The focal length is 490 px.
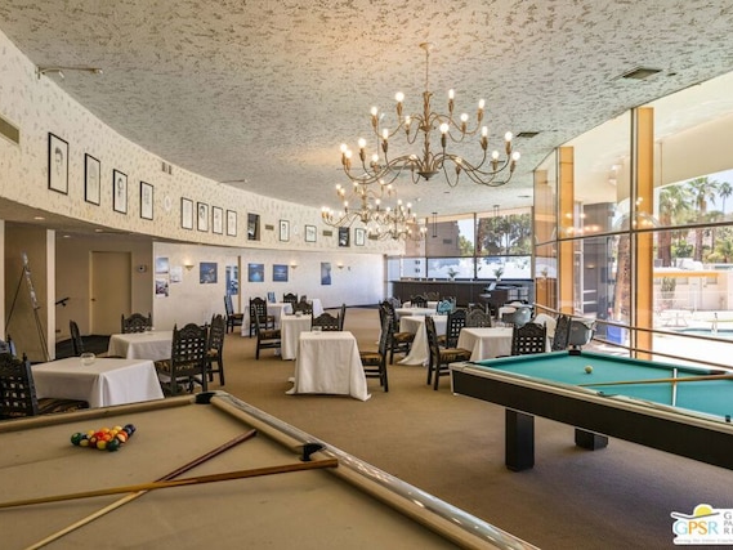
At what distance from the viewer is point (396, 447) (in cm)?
436

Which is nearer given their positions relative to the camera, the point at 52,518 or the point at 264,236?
the point at 52,518

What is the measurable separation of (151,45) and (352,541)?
4.80 metres

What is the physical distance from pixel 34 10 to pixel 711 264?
7.75 m

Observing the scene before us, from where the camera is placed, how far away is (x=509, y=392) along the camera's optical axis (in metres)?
3.45

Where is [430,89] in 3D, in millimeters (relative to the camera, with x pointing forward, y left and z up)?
(5711, -756, 2169)

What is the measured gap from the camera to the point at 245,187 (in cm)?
1278

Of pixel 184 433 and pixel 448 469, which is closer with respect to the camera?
pixel 184 433

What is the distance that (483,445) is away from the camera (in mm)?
4402

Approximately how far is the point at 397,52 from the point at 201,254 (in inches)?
397

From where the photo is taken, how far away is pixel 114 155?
7519mm

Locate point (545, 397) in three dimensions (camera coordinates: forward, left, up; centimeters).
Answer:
(317, -117, -80)

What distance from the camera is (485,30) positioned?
4.32 metres

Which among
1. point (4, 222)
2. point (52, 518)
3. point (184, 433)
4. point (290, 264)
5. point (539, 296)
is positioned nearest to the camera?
point (52, 518)

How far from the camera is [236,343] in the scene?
35.7ft

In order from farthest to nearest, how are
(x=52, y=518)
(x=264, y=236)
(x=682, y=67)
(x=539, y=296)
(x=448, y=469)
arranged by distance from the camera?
(x=264, y=236)
(x=539, y=296)
(x=682, y=67)
(x=448, y=469)
(x=52, y=518)

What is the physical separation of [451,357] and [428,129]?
3366mm

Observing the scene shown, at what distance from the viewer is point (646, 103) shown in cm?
648

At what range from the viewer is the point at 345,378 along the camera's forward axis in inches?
244

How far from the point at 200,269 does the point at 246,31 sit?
9937 millimetres

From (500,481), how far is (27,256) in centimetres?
835

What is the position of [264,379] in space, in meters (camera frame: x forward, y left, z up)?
(7.29, 1.50, -1.55)

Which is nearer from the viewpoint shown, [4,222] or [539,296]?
[4,222]
